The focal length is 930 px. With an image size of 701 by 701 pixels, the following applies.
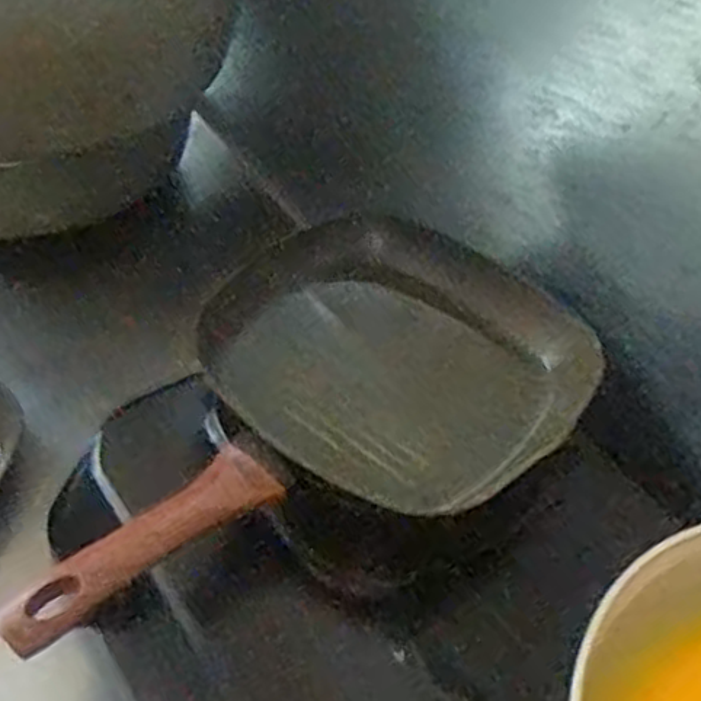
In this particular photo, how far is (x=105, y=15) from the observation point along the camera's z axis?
713 mm

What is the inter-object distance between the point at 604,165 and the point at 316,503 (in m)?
0.30

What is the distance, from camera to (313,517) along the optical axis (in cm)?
54.9

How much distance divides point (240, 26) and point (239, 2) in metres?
0.03

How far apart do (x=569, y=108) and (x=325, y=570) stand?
1.165 ft

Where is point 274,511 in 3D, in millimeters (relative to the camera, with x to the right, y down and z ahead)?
(-47, 95, 544)

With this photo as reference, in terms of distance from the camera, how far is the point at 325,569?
551 mm

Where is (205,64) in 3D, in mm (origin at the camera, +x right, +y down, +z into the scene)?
(-138, -268, 857)

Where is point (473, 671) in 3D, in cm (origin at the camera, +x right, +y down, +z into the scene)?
(6.9, 18.6, 54.7)

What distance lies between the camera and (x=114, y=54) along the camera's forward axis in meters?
0.76

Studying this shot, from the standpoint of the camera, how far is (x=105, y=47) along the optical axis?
29.42 inches

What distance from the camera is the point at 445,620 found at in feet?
1.81

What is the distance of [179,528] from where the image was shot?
20.42 inches

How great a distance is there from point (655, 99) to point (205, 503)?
37.1 cm

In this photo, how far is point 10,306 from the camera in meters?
1.03

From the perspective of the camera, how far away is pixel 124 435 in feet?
2.45
